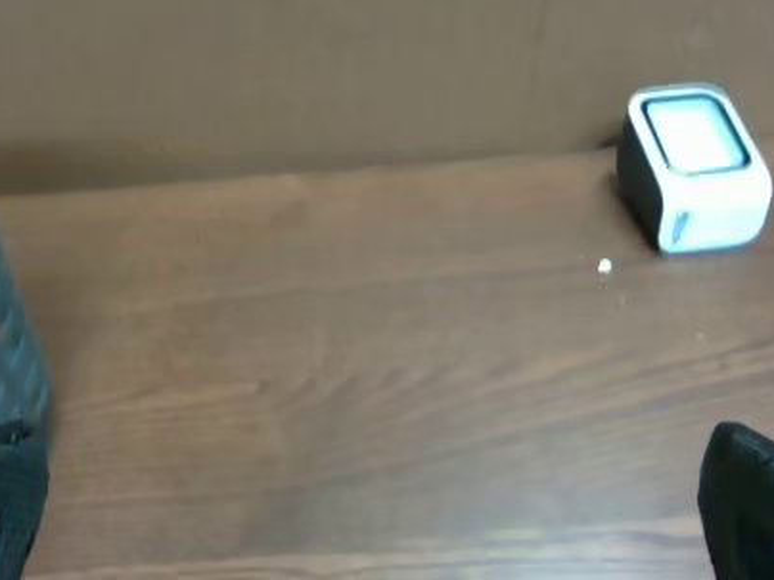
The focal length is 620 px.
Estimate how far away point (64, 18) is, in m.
0.533
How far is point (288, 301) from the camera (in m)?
0.496
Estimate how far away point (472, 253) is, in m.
0.525
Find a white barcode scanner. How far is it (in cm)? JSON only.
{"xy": [692, 167], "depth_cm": 49.0}
